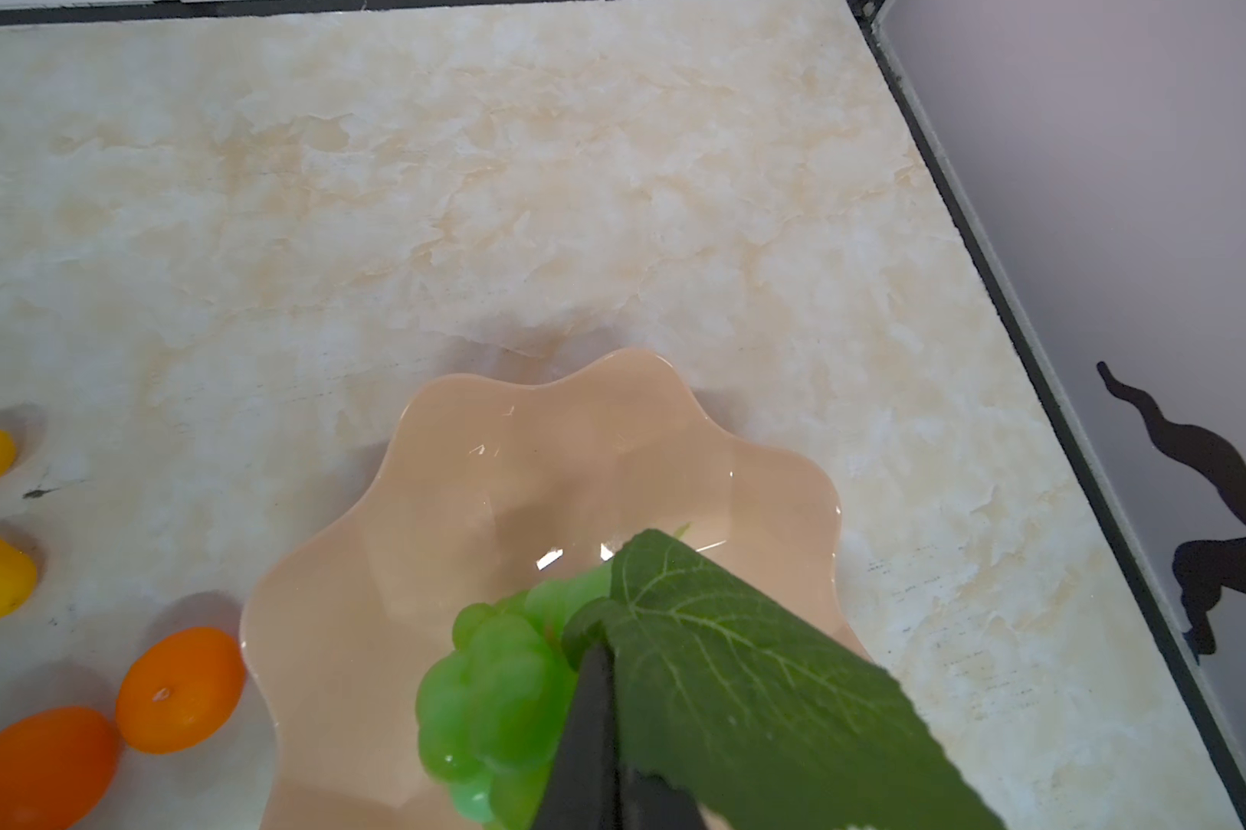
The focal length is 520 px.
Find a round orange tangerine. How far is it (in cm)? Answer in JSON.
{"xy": [185, 681], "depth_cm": 21.4}
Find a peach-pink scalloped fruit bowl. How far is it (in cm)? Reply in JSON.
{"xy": [522, 473], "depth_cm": 25.4}
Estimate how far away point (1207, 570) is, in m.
0.341
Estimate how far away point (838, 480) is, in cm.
31.2
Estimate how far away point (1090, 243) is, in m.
0.373
